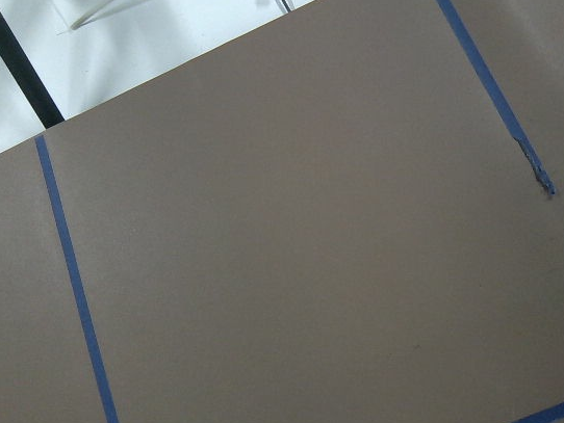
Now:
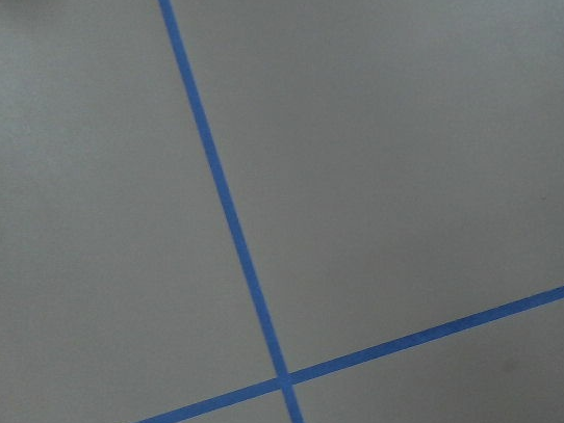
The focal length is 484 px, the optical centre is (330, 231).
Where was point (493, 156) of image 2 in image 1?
[358, 302]
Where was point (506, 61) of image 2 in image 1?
[366, 199]
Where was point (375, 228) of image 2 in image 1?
[239, 389]
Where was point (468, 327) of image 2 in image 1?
out of view
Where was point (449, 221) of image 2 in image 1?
[315, 378]
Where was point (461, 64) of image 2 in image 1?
[320, 207]
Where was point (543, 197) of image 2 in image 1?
[415, 345]
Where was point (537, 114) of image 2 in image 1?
[402, 252]
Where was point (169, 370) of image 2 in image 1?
out of view
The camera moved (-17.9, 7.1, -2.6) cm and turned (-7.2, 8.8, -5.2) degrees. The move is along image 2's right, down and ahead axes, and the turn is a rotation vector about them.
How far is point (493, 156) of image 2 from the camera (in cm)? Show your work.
Same point in image 1: (358, 302)
Lens distortion: small
Without the rotation = (358, 302) rotated by (7.2, -8.8, 5.2) degrees = (280, 240)
Parallax in x = 280 - 493 = -213 px
Pixels from centre = 280 - 330 = -50 px
Depth = (focal length · move right - pixels from centre · move ahead) / parallax = (484 · (-17.9) - (-50) · (-2.6)) / (-213) = (-8663.6 - 130) / (-213) = -8793.6 / (-213) = 41.3 cm
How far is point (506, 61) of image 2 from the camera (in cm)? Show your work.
Same point in image 1: (366, 199)
Lens distortion: small
Without the rotation = (366, 199) rotated by (7.2, -8.8, 5.2) degrees = (297, 137)
Parallax in x = 297 - 506 = -209 px
Pixels from centre = 297 - 330 = -33 px
Depth = (focal length · move right - pixels from centre · move ahead) / parallax = (484 · (-17.9) - (-33) · (-2.6)) / (-209) = (-8663.6 - 85.8) / (-209) = -8749.4 / (-209) = 41.9 cm
